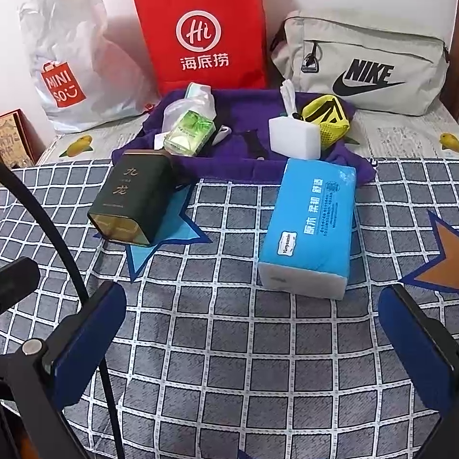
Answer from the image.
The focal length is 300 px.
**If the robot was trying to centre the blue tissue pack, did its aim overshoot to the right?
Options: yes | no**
no

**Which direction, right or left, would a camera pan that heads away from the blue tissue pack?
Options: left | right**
left

